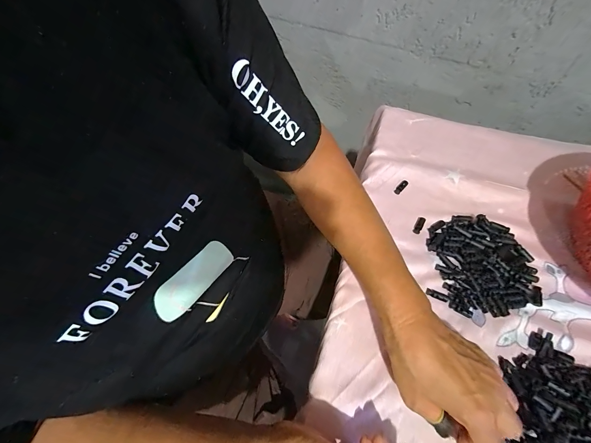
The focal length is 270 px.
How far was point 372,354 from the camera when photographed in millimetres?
305

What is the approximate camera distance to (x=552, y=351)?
30.7 cm

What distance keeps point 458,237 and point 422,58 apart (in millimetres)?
516

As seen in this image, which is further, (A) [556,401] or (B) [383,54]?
(B) [383,54]

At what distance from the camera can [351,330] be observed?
0.318 metres

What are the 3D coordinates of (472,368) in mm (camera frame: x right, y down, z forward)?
(151, 126, 231)

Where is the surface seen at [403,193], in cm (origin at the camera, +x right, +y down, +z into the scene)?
(16.1, -4.2, 40.5)

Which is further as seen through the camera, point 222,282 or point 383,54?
point 383,54

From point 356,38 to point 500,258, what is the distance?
0.596m

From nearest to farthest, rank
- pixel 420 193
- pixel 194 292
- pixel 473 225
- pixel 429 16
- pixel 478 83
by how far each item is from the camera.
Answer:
pixel 194 292
pixel 473 225
pixel 420 193
pixel 429 16
pixel 478 83

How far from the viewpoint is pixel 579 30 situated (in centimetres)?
51.3

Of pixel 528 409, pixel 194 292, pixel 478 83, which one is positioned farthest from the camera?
pixel 478 83

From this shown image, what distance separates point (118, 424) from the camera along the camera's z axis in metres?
0.250

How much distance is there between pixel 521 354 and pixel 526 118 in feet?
2.131

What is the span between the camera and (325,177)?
11.61 inches

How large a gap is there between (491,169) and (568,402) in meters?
0.304

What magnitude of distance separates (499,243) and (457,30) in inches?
19.52

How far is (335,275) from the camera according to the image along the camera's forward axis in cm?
51.8

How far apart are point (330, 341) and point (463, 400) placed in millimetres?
135

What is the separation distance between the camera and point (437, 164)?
1.397 ft

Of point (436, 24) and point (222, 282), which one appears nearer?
point (222, 282)

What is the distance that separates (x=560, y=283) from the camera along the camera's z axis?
13.50 inches

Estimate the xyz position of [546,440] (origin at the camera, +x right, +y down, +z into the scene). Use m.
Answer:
(0.234, 0.205, 0.253)
